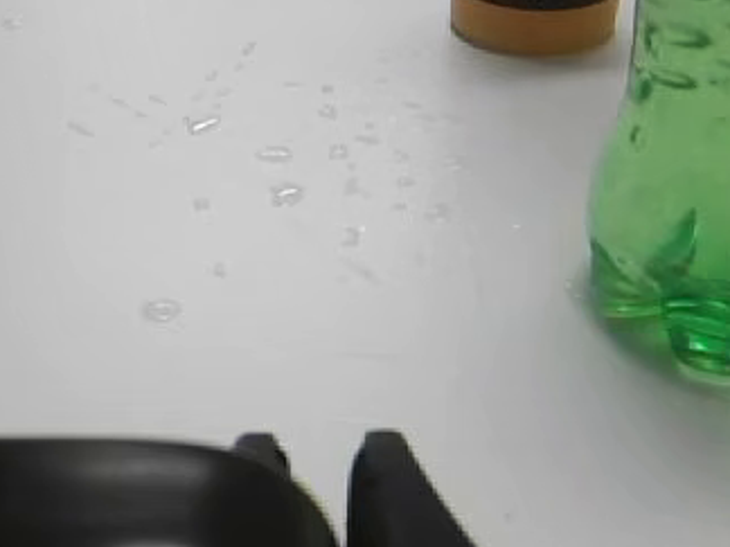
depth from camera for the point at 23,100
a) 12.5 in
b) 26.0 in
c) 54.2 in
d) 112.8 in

a) 12.5 in

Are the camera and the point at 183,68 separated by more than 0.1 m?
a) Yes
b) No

a) Yes

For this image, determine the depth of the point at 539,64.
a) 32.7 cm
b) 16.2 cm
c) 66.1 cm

a) 32.7 cm

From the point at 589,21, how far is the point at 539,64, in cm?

1.9 cm

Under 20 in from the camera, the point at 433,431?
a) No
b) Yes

b) Yes

